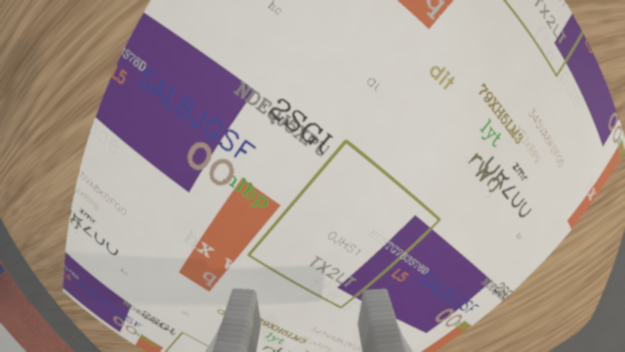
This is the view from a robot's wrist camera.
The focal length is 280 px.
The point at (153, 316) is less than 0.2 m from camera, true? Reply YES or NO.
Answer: YES
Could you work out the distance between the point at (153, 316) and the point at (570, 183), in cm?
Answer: My estimate is 22.7 cm.
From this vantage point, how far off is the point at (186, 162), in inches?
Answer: 3.7 in, roughly.
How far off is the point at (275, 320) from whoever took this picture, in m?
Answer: Looks like 0.121 m.
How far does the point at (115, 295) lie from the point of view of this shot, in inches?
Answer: About 4.8 in.
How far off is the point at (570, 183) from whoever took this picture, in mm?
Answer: That's 94 mm.
